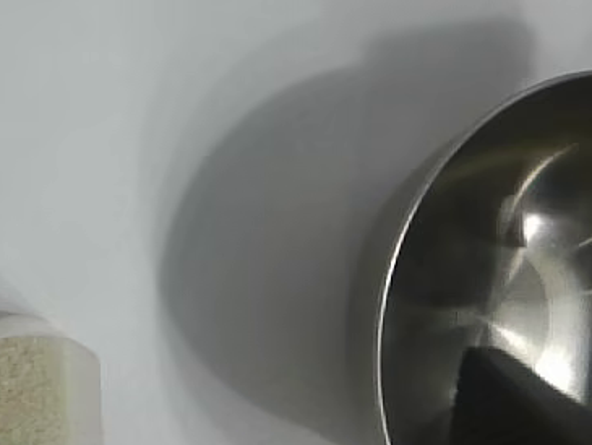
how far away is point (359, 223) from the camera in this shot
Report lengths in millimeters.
390 mm
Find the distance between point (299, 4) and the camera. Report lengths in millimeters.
372 mm
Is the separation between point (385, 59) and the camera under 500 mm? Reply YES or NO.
YES
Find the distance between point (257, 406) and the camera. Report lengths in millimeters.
378 mm
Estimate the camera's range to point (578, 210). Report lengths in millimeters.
384 mm
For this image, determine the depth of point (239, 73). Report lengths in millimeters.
364 mm
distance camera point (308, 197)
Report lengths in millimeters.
379 mm
